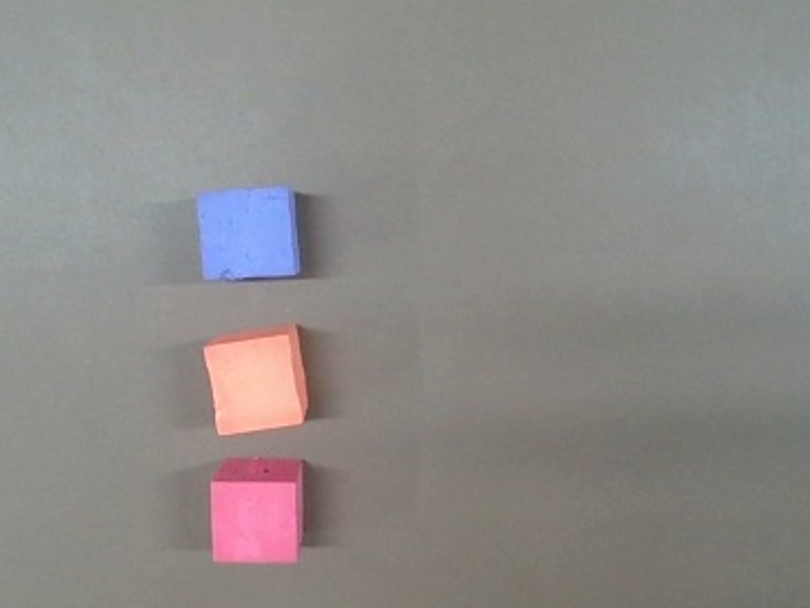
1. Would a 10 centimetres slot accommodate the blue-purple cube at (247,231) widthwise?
yes
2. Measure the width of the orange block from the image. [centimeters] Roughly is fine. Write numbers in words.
seven centimetres
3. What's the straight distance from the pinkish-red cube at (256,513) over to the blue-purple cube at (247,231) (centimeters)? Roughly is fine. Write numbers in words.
twenty centimetres
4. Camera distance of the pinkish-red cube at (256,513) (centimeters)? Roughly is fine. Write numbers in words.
sixty centimetres
